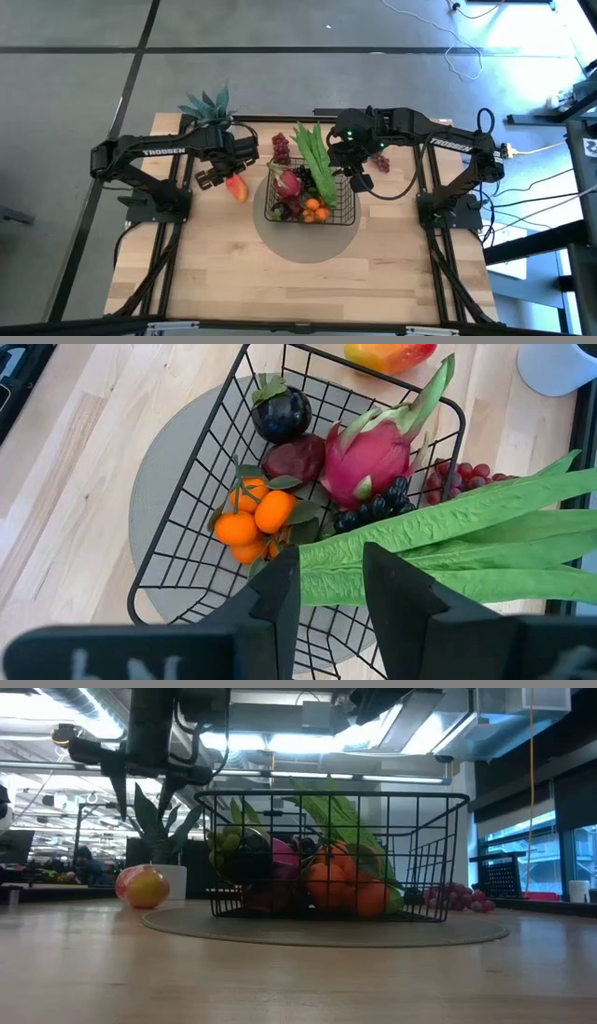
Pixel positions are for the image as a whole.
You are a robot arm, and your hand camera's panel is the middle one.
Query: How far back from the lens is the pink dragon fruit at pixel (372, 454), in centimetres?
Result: 28.9 centimetres
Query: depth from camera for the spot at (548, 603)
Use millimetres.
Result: 374 millimetres
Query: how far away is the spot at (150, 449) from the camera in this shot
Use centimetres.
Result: 38.0 centimetres
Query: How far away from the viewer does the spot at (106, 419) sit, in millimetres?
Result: 385 millimetres
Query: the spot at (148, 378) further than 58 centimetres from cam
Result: no
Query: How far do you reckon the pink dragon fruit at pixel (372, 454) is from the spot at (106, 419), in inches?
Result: 13.4 inches
